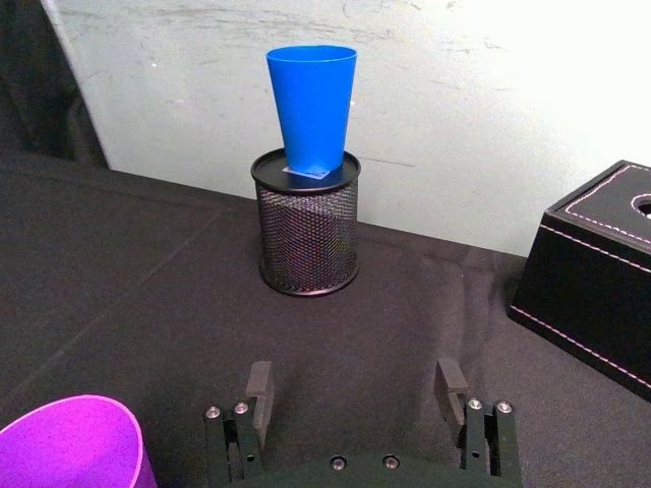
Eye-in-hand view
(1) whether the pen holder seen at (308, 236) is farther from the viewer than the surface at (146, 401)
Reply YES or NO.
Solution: YES
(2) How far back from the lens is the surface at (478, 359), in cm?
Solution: 27.5cm
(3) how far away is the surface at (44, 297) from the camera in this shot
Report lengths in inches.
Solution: 13.0in
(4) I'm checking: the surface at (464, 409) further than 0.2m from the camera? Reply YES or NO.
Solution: NO
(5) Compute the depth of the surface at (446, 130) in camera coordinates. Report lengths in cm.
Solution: 58.7cm
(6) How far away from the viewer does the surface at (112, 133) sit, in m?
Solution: 0.909m
